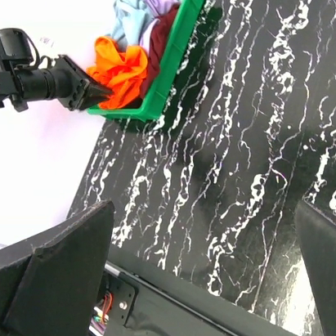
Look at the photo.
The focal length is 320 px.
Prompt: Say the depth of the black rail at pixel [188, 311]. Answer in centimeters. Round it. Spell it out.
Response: Fifty-two centimetres.

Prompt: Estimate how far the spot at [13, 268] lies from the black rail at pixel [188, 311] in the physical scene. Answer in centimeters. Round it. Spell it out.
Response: Forty-nine centimetres.

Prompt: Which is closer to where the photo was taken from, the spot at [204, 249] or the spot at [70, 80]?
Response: The spot at [204, 249].

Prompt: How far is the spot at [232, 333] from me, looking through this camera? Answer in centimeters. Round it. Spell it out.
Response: Forty-five centimetres.

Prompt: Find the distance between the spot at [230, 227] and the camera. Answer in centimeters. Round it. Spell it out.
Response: Fifty-one centimetres.

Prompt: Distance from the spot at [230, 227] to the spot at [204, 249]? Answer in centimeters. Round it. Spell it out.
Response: Six centimetres.

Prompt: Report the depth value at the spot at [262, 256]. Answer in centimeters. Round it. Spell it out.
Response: Forty-six centimetres.

